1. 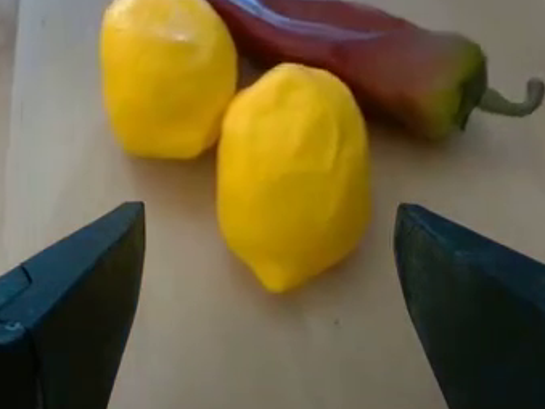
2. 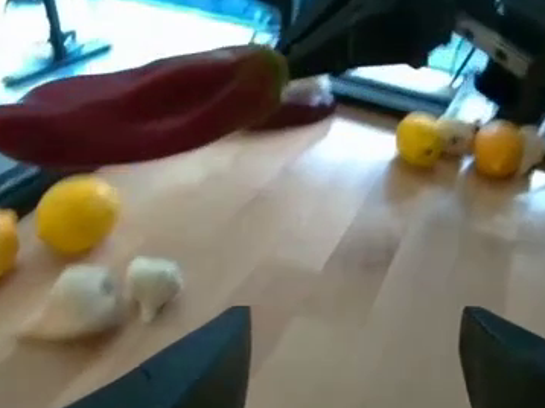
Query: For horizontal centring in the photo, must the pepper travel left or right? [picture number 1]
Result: Left.
